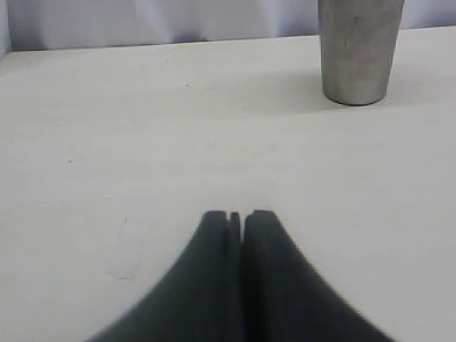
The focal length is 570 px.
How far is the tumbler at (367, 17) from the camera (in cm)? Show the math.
True size ≈ 7.2 cm
Edges: (318, 17), (401, 17)
Size in pixels = 401 - 318 = 83 px
Distance = focal length * true size / size in pixels = 570 * 7.2 / 83 = 49.4 cm
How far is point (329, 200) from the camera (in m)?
0.42
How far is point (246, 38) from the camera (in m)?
0.69
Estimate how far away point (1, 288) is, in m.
0.36
